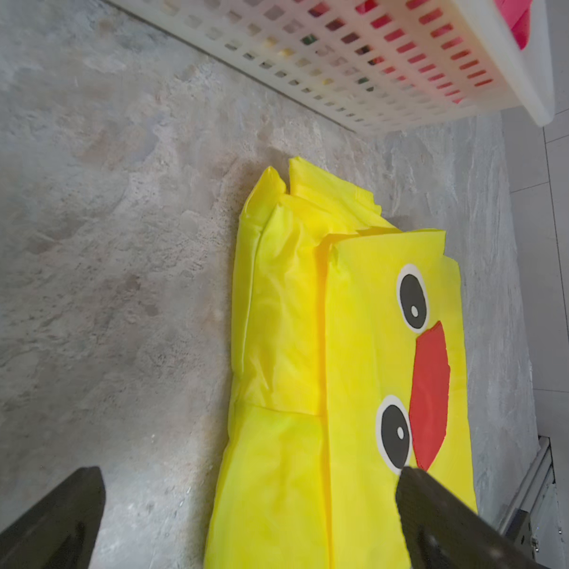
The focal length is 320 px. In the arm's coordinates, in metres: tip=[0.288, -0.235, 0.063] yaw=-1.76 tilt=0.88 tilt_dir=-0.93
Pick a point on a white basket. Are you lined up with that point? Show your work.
White basket: pixel (389, 66)
Spot straight below the gripper: (174, 433)
Gap right in the image ≈ 0.075 m
Gap up in the image ≈ 0.161 m
Image right, in the arm's axes = (cos(yaw), sin(yaw)) = (cos(-1.76), sin(-1.76)) = (-0.188, -0.982)
Image up, in the arm's axes = (-sin(yaw), cos(yaw)) = (0.982, -0.188)
Move = gap right * image right + gap up * image up = 0.075 * (-0.188, -0.982) + 0.161 * (0.982, -0.188) = (0.144, -0.104) m
Target = tip + move = (0.288, -0.235) + (0.144, -0.104) = (0.432, -0.339) m
Distance to move = sqrt(0.144^2 + (-0.104)^2) = 0.178 m
Lined up (within 0.02 m)? 0.178 >= 0.02, so no
